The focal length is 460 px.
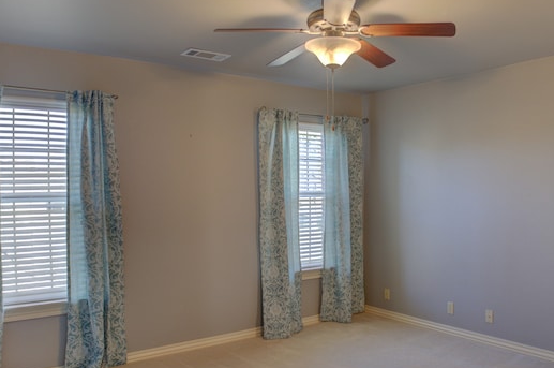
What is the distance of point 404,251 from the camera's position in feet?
16.4

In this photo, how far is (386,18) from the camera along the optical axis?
2.95 m

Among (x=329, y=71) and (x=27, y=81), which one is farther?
(x=329, y=71)

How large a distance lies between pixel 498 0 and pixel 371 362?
9.28 ft

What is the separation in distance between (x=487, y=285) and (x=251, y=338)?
2.31 metres

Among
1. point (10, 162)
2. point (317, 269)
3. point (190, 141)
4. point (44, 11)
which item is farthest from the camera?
point (317, 269)

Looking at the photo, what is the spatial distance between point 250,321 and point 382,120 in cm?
265

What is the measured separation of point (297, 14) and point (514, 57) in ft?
6.80

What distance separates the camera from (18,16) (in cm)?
300

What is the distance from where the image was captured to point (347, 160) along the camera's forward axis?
5129 millimetres

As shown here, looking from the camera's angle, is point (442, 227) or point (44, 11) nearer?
point (44, 11)

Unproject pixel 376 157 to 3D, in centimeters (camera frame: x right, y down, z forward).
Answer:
(116, -31, 533)

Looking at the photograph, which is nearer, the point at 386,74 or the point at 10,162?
the point at 10,162

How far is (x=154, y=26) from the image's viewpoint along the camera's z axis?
3.16m

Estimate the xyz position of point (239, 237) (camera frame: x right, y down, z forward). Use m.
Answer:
(-0.36, 0.53, 4.52)

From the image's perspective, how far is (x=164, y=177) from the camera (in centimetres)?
413

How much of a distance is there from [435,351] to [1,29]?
4.20 m

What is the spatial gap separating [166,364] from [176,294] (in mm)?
598

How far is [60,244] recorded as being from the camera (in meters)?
3.63

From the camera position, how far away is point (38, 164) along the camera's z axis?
359 centimetres

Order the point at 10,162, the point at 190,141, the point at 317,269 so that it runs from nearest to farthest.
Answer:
the point at 10,162, the point at 190,141, the point at 317,269

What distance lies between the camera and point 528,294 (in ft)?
12.8

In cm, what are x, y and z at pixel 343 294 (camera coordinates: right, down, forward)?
(73, 121, 499)
